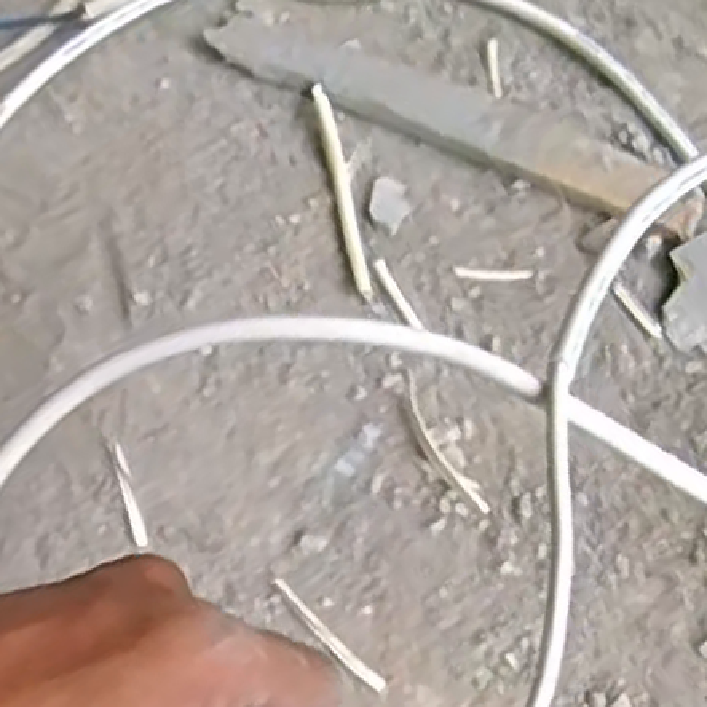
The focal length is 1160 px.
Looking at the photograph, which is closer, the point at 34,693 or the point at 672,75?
the point at 34,693

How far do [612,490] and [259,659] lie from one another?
306mm

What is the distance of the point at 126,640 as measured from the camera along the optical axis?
10.93 inches

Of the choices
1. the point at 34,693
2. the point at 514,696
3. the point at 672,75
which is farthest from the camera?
the point at 672,75

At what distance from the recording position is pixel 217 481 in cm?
56.5

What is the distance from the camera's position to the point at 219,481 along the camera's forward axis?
1.853ft

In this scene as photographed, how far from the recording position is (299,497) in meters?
0.563

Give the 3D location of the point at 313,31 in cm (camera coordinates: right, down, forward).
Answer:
(-2.1, -16.7, 62.4)

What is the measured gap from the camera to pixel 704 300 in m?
0.575

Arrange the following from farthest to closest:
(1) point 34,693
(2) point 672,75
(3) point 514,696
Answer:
(2) point 672,75, (3) point 514,696, (1) point 34,693

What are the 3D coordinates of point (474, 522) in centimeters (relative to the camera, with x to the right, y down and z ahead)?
(5.9, 8.3, 56.0)

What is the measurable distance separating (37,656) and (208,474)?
0.965ft

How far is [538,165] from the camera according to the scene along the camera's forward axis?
1.973 ft

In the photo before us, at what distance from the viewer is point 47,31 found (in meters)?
0.613

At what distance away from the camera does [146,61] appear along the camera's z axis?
0.623 meters

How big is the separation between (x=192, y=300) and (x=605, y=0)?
0.272 meters

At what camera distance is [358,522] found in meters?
0.560

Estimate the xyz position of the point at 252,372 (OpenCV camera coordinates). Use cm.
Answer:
(-5.0, 1.0, 57.7)

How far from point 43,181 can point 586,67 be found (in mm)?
288

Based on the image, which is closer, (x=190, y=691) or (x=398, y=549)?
(x=190, y=691)

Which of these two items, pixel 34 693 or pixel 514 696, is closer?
pixel 34 693

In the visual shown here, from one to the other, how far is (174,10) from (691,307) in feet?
1.003

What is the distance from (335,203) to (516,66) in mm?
121
